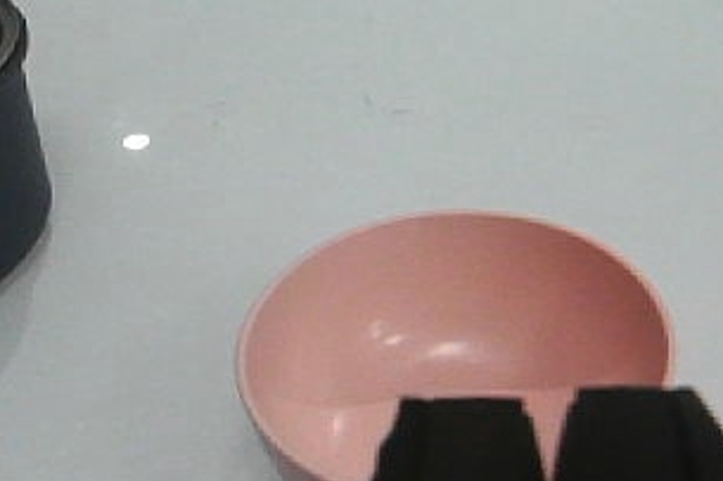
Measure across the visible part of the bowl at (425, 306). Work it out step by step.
Physical span ≈ 13.2 cm
Edge pixels: (245, 400), (657, 298)
Span in the image = √((657 − 245)² + (400 − 298)²) = 424 px
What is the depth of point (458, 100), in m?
0.597
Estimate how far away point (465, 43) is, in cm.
65.0
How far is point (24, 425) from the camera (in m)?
0.403
